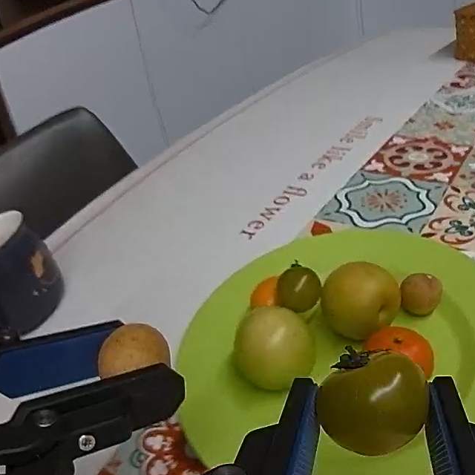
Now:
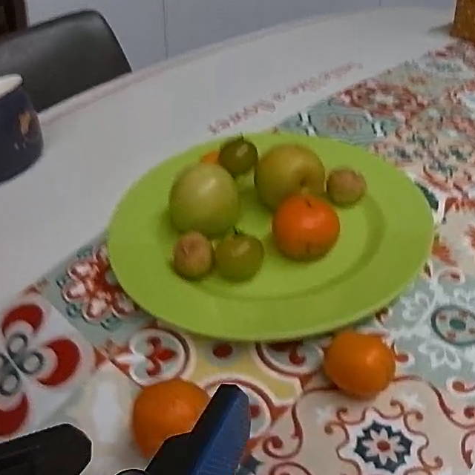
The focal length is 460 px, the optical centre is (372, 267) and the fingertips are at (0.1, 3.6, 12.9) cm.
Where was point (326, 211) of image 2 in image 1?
[415, 340]
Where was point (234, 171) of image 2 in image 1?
[300, 308]
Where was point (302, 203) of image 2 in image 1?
[390, 341]
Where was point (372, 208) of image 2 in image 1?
[456, 314]
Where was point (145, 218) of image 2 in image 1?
[209, 368]
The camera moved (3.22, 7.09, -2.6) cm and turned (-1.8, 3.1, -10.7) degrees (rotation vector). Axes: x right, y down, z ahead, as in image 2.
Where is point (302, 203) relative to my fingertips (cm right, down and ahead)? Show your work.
Match in image 1: (390, 341)
Lens distortion: small
Corrected for the turn = (390, 341) rotated by (1.8, -3.1, 10.7) degrees = (353, 326)
Disparity in y = 326 - 203 = 123 px
Pixels from centre = 326 - 267 = 59 px
Depth = (focal length * move down - pixels from centre * move ahead) / disparity = (460 * 7.09 - 59 * (-2.6)) / 123 = (3261.4 - (-153.4)) / 123 = 3414.8 / 123 = 27.8 cm
Right of the camera = (x - centre x) * depth / focal length = (302 - 372) * 27.8 / 460 = -4.2 cm
Down from the camera = (y - centre y) * depth / focal length = (203 - 267) * 27.8 / 460 = -3.9 cm
From the fingertips = (right, down, depth) - fingertips = (-4.2, -3.9, 27.8) - (0.1, 3.6, 12.9) = (-4.3, -7.5, 14.9) cm
Would the fingertips close on that exact spot? no
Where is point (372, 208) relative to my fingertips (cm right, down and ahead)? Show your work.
Match in image 1: (456, 314)
Lens distortion: small
Corrected for the turn = (456, 314) rotated by (1.8, -3.1, 10.7) degrees = (422, 312)
Disparity in y = 312 - 208 = 104 px
Pixels from centre = 312 - 267 = 45 px
Depth = (focal length * move down - pixels from centre * move ahead) / disparity = (460 * 7.09 - 45 * (-2.6)) / 104 = (3261.4 - (-117)) / 104 = 3378.4 / 104 = 32.5 cm
Right of the camera = (x - centre x) * depth / focal length = (372 - 372) * 32.5 / 460 = 0.0 cm
Down from the camera = (y - centre y) * depth / focal length = (208 - 267) * 32.5 / 460 = -4.2 cm
From the fingertips = (right, down, depth) - fingertips = (0.0, -4.2, 32.5) - (0.1, 3.6, 12.9) = (-0.1, -7.8, 19.6) cm
Would the fingertips close on that exact spot? no
